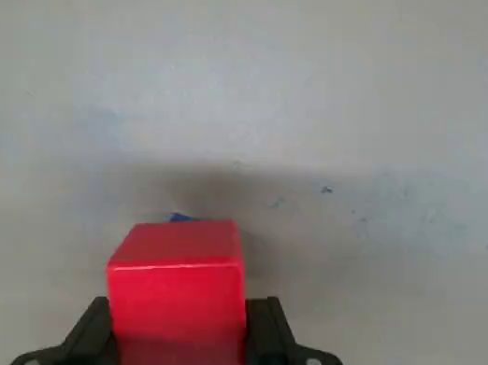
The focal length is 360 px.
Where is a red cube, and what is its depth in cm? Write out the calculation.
Location: (175, 273)
Edges: (111, 303), (244, 297)
Size in pixels = sqrt((244 - 111)^2 + (303 - 297)^2) = 133 px
Actual size: about 4.3 cm
Depth = focal length * actual size / size in pixels = 360 * 4.3 / 133 = 11.6 cm
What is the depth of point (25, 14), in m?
0.224
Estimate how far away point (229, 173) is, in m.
0.237
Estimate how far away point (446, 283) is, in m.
0.247
